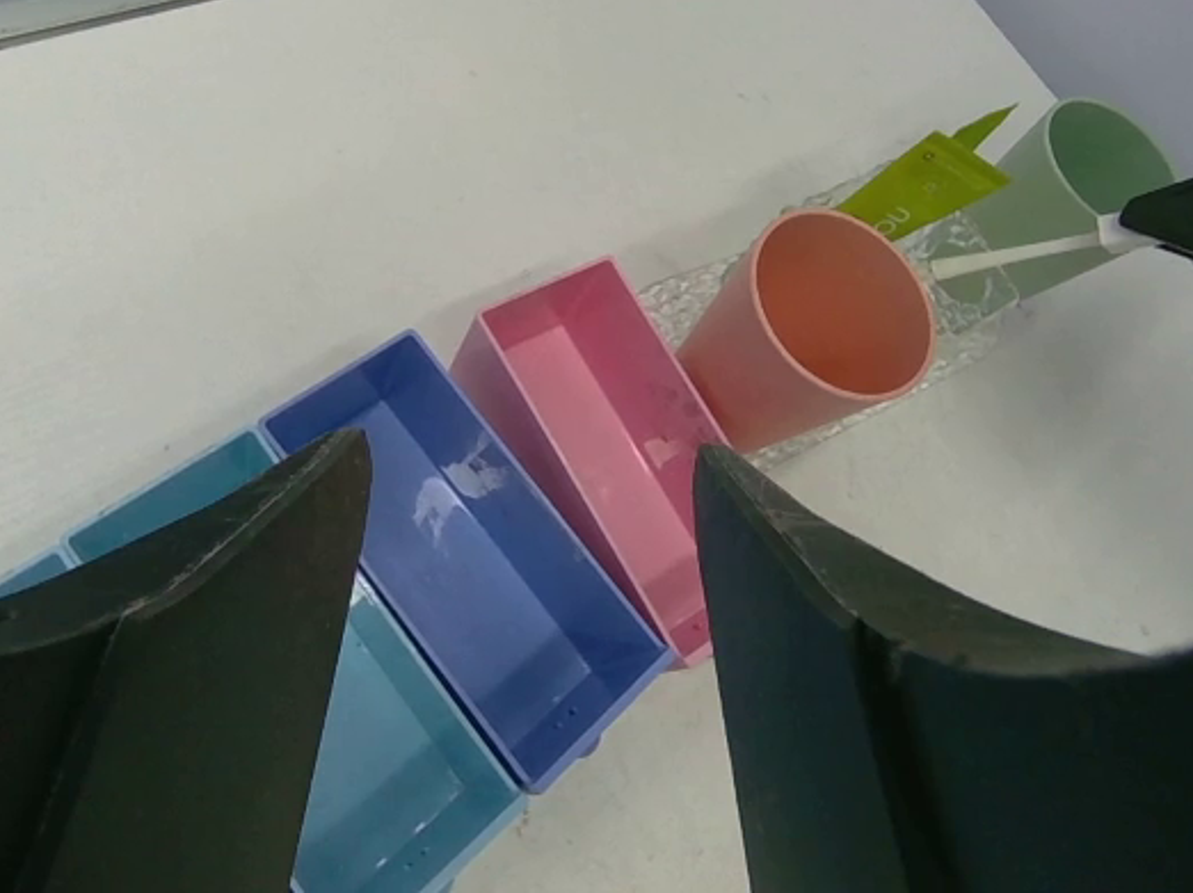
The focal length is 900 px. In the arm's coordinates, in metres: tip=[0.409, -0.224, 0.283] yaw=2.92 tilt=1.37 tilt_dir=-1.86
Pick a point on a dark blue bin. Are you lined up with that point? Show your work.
Dark blue bin: pixel (494, 585)
Where the gripper would land if it went straight down: (350, 671)
Gap right in the picture ≈ 0.060 m
Gap up in the picture ≈ 0.040 m
Picture right, in the arm's axes = (cos(yaw), sin(yaw)) = (cos(2.92), sin(2.92)) = (-0.976, 0.220)
Picture up, in the arm's axes = (-sin(yaw), cos(yaw)) = (-0.220, -0.976)
Move = gap right × picture right + gap up × picture up = 0.060 × (-0.976, 0.220) + 0.040 × (-0.220, -0.976) = (-0.067, -0.026) m
New position = tip + move = (0.409, -0.224) + (-0.067, -0.026) = (0.342, -0.250) m
Distance to move = √((-0.067)² + (-0.026)²) = 0.072 m
Lined up (within 0.02 m)? 0.072 ≥ 0.02, so no
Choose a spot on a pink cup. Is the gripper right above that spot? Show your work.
Pink cup: pixel (814, 334)
Where the gripper would land if it went straight down: (350, 671)
Gap right in the picture ≈ 0.194 m
Gap up in the picture ≈ 0.155 m
Picture right, in the arm's axes = (cos(yaw), sin(yaw)) = (cos(2.92), sin(2.92)) = (-0.976, 0.220)
Picture up, in the arm's axes = (-sin(yaw), cos(yaw)) = (-0.220, -0.976)
Move = gap right × picture right + gap up × picture up = 0.194 × (-0.976, 0.220) + 0.155 × (-0.220, -0.976) = (-0.223, -0.109) m
New position = tip + move = (0.409, -0.224) + (-0.223, -0.109) = (0.186, -0.333) m
Distance to move = √((-0.223)² + (-0.109)²) = 0.248 m
Lined up (within 0.02 m)? 0.248 ≥ 0.02, so no
